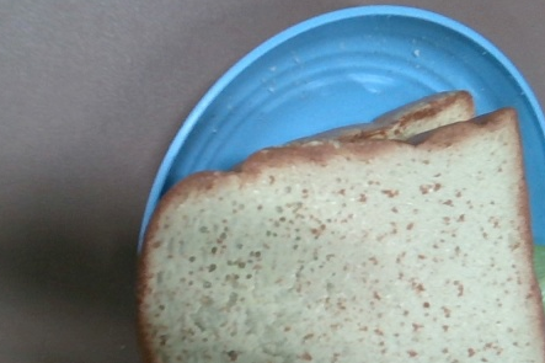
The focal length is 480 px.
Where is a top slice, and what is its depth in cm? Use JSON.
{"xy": [346, 323], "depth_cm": 16.4}
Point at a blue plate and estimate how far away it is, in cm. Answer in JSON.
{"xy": [346, 64], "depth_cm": 19.2}
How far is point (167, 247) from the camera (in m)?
0.154
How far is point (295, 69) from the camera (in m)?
0.182
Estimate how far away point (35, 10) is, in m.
0.160
